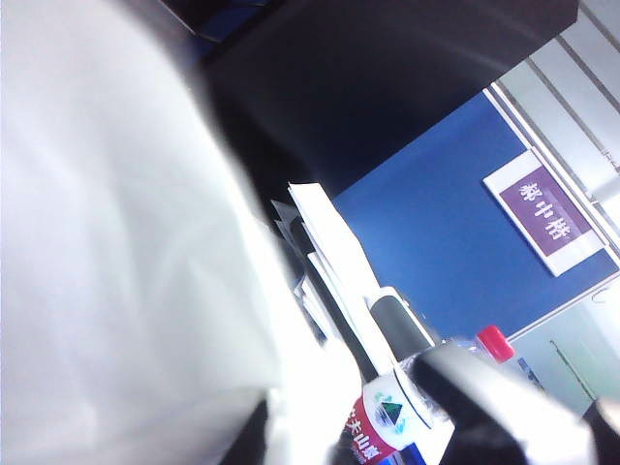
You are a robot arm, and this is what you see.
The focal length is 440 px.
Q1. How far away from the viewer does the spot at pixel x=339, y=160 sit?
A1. Its depth is about 23.3 inches.

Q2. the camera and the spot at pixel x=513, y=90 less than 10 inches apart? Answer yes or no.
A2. No

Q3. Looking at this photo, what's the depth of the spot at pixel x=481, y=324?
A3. The camera is 25.3 inches from the spot at pixel x=481, y=324.

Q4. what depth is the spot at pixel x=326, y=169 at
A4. Its depth is about 23.4 inches.

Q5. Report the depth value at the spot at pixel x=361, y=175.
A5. The camera is 25.7 inches from the spot at pixel x=361, y=175.

